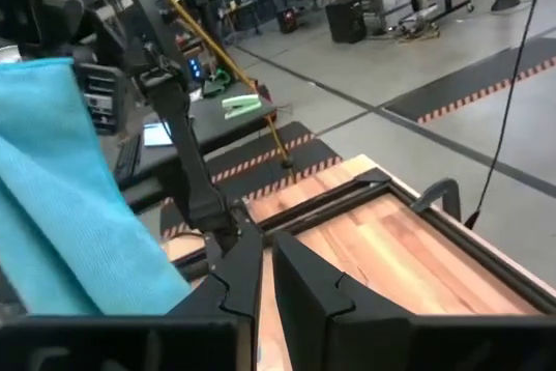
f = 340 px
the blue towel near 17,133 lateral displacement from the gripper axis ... Left by 16.2cm.
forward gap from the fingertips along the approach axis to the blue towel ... 12.9cm.
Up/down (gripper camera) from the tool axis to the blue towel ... Up.
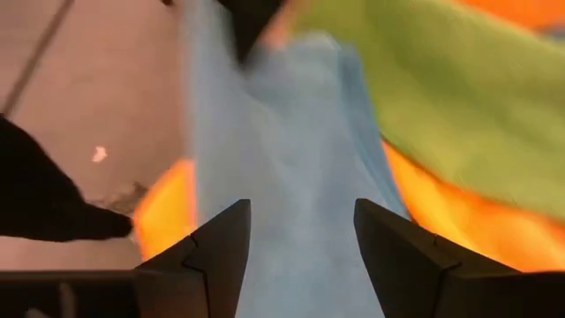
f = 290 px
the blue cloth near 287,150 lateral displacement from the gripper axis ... Left by 0.5cm.
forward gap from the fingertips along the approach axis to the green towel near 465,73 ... 9.4cm.
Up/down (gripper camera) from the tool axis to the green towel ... Up.
